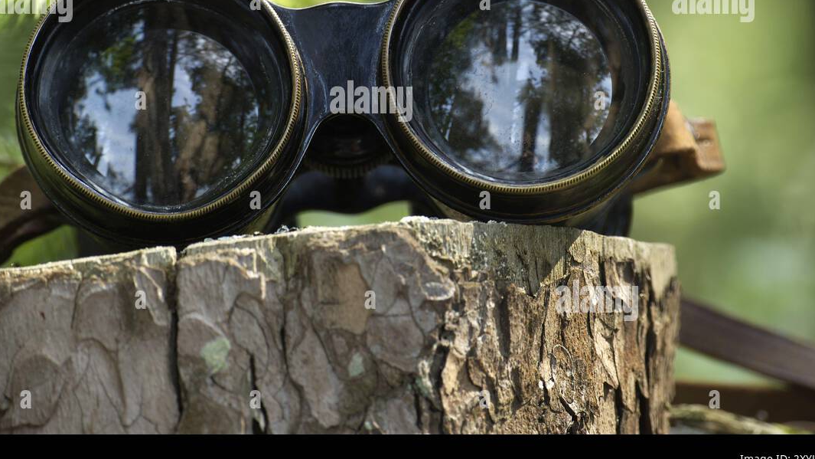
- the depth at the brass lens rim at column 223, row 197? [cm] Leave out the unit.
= 26
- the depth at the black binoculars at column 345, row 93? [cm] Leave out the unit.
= 27
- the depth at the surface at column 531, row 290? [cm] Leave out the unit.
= 25
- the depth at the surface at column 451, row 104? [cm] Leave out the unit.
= 27
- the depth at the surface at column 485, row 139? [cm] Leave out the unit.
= 27
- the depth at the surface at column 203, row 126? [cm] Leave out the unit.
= 27
